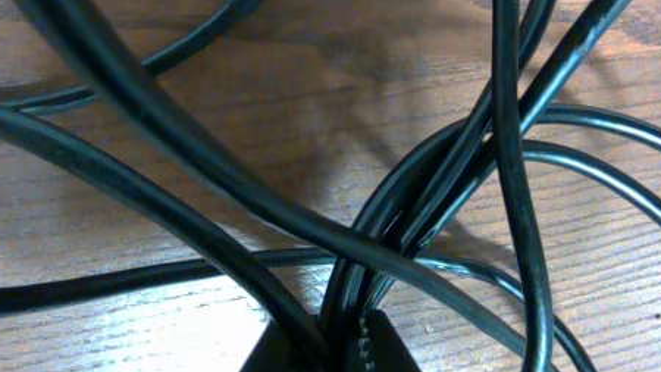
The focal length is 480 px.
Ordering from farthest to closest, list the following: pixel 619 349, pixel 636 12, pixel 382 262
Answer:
pixel 619 349 → pixel 636 12 → pixel 382 262

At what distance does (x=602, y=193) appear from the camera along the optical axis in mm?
148

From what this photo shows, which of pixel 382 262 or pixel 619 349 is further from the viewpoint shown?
pixel 619 349

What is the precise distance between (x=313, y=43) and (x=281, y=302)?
0.063m

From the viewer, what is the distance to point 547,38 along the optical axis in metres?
0.132

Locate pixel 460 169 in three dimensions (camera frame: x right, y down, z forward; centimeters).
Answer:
(2.7, -0.3, 9.8)

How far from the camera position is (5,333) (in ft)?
0.371

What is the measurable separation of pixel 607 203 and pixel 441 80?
70 mm

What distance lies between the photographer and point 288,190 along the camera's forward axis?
12.3cm

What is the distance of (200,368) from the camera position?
12.7 centimetres

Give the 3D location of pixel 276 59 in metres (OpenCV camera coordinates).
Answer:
(-0.013, -0.031, 0.115)

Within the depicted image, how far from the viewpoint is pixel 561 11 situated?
0.131 m

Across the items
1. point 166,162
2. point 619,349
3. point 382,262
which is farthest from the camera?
point 619,349

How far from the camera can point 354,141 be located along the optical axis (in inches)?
4.89

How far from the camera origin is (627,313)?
160mm

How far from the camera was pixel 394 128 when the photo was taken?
12.6 centimetres

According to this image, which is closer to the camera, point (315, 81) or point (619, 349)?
point (315, 81)

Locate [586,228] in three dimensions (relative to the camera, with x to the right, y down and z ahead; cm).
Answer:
(8.0, 1.3, 14.9)

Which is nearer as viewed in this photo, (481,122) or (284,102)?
(481,122)

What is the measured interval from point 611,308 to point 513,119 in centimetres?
10.5

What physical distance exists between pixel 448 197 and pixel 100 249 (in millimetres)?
82

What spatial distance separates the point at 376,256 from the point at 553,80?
0.155 feet

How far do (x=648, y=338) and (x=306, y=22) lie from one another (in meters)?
0.156
